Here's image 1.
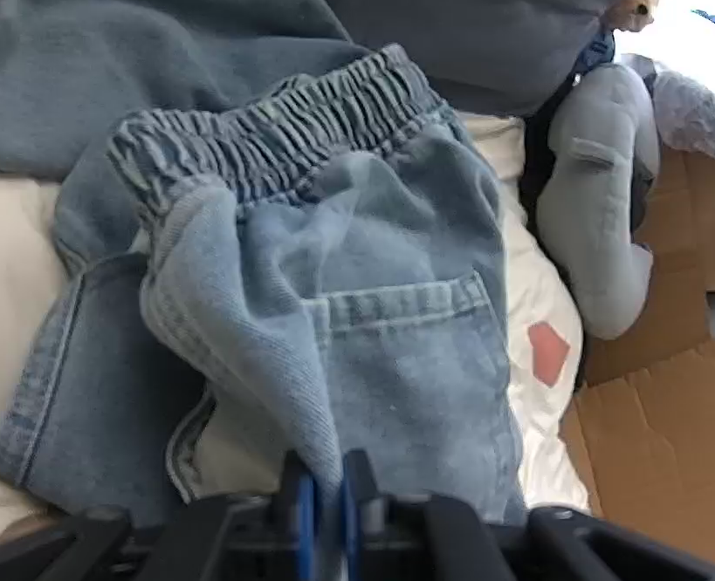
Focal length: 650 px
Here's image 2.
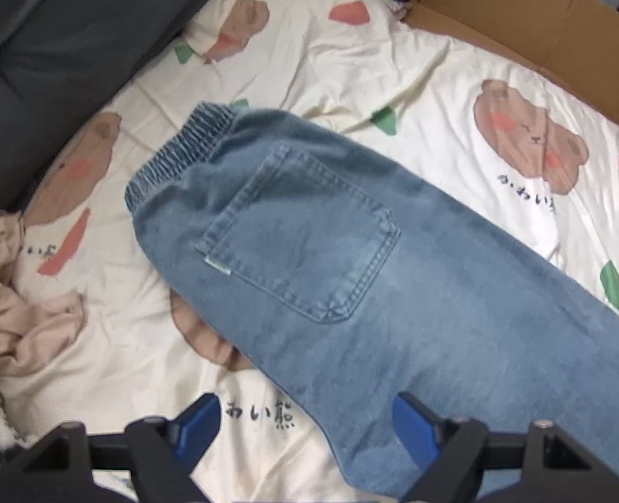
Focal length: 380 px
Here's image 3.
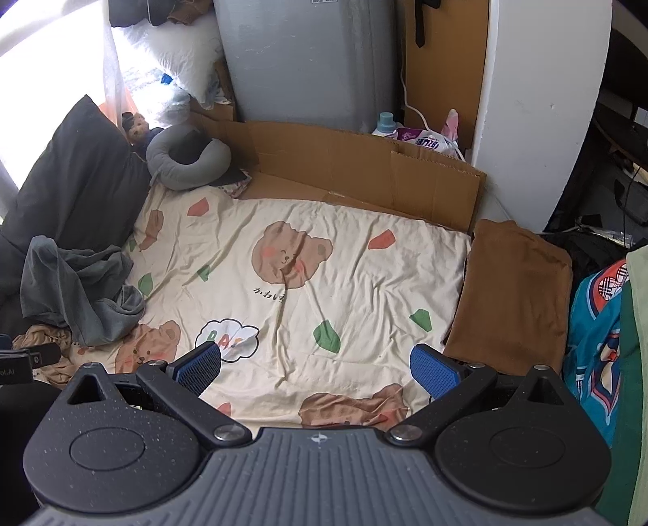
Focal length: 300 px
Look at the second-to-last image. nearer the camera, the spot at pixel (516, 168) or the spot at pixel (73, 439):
the spot at pixel (73, 439)
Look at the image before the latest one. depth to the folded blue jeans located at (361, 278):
13 inches
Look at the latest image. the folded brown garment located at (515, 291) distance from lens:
20 inches
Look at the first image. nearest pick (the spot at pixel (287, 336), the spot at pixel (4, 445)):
the spot at pixel (287, 336)
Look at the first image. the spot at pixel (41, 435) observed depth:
7 inches
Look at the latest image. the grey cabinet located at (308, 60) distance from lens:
25 inches
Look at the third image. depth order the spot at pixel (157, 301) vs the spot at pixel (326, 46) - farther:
the spot at pixel (157, 301)
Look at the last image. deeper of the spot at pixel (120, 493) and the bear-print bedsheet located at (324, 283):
the bear-print bedsheet located at (324, 283)
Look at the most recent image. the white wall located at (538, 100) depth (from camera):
16 inches
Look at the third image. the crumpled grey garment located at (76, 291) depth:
23 inches
